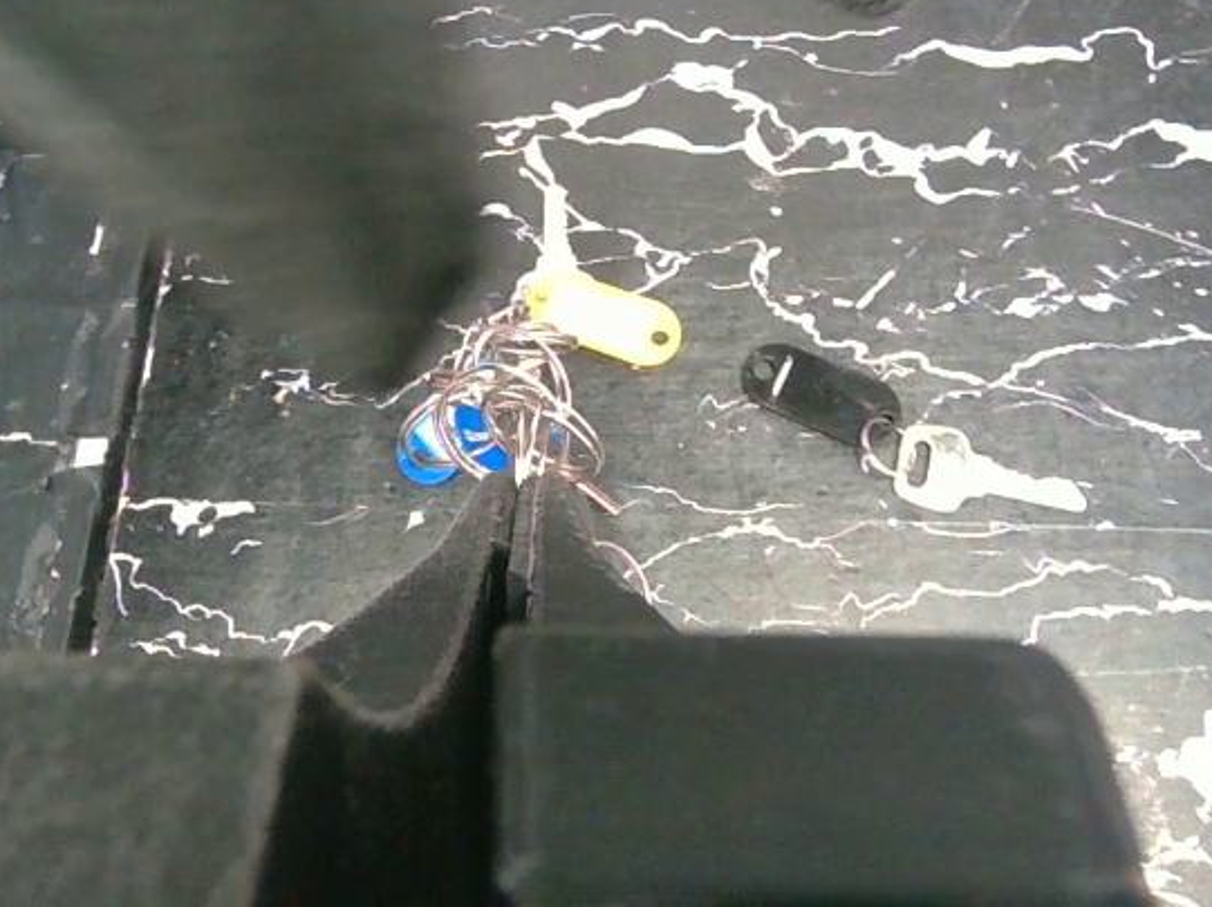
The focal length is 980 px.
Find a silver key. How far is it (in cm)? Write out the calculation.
Position in the image: (968, 475)
Edge pixels: (898, 461), (1083, 496)
Span in the image = sqrt((1083 - 898)**2 + (496 - 461)**2) = 188 px
Real span ~ 5.3 cm
Distance = focal length * real span / span in the image = 980 * 5.3 / 188 = 27.6 cm
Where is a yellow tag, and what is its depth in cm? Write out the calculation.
Position in the image: (619, 323)
Edge pixels: (526, 289), (678, 345)
Span in the image = sqrt((678 - 526)**2 + (345 - 289)**2) = 162 px
Real span ~ 5.2 cm
Distance = focal length * real span / span in the image = 980 * 5.2 / 162 = 31.5 cm
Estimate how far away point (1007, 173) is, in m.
0.313
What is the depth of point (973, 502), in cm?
28.0
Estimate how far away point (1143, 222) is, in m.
0.302
